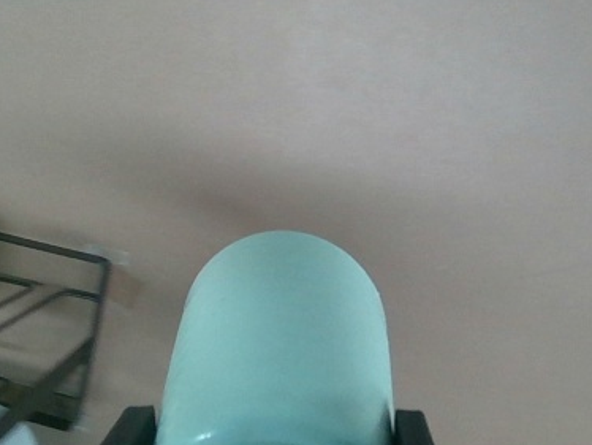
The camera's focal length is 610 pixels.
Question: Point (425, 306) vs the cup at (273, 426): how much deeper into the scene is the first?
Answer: It's 303 mm deeper.

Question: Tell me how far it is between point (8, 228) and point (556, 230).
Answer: My estimate is 384 mm.

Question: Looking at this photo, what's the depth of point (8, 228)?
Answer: Estimated at 438 mm.

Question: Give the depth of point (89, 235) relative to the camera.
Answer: Maybe 436 mm.

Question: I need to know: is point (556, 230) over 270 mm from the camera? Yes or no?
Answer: Yes

